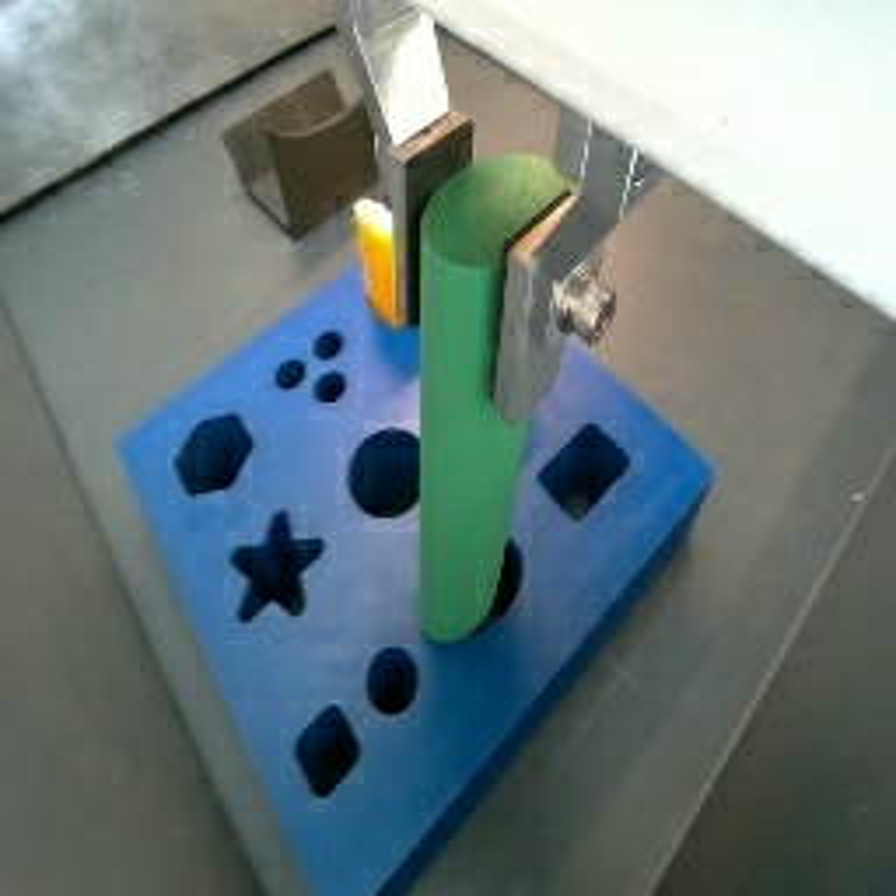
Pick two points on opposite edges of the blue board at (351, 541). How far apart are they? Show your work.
Real span: about 23.9 cm
Edge pixels: (176, 397), (547, 701)
Apparent span = sqrt((547 - 176)^2 + (701 - 397)^2) = 480 px
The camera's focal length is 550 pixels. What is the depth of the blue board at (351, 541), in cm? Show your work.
Depth = focal length * real span / apparent span = 550 * 23.9 / 480 = 27.4 cm
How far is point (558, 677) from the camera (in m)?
0.237
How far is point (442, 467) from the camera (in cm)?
16.6
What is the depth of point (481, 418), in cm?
15.0
